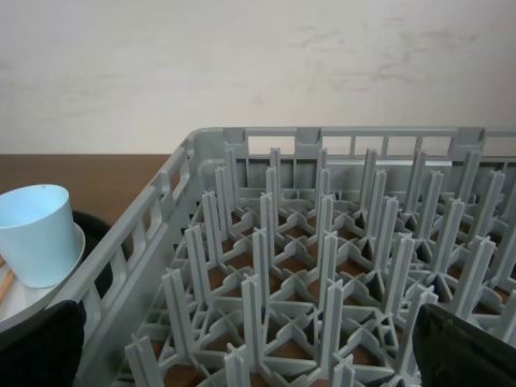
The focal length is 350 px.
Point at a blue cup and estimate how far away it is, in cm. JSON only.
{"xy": [30, 202], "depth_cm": 35.1}
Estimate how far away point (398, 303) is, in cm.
27.5
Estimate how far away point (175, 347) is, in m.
0.253
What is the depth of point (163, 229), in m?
0.330
